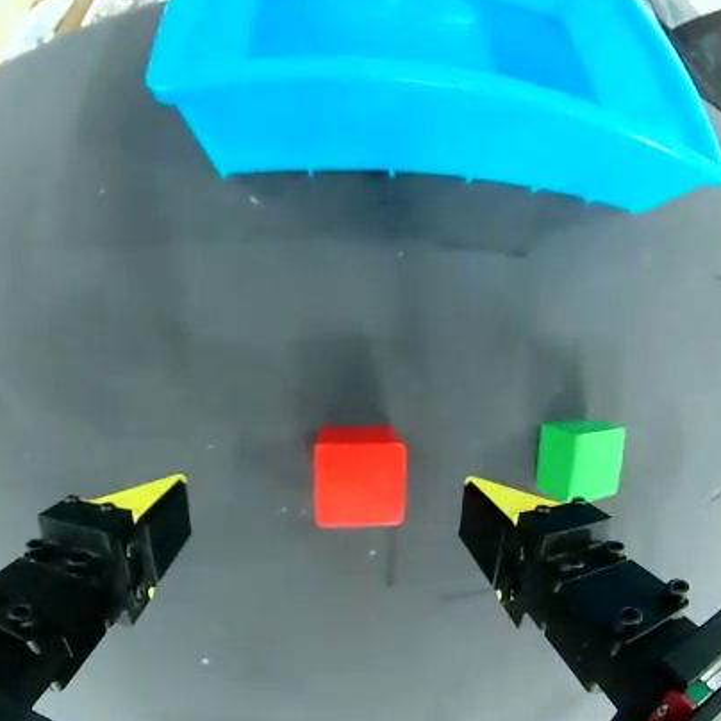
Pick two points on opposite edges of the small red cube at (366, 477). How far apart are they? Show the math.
Physical span ≈ 3.0 cm
Edge pixels: (314, 477), (406, 477)
Apparent span = 406 - 314 = 92 px
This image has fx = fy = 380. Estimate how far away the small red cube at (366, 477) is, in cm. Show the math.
Distance from the camera = focal length * physical span / apparent span = 380 * 3.0 / 92 = 12.4 cm
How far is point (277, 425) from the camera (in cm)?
14.5
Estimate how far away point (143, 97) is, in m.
0.149
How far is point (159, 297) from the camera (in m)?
0.145
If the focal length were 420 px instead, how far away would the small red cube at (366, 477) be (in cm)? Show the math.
Distance from the camera = focal length * physical span / apparent span = 420 * 3.0 / 92 = 13.7 cm
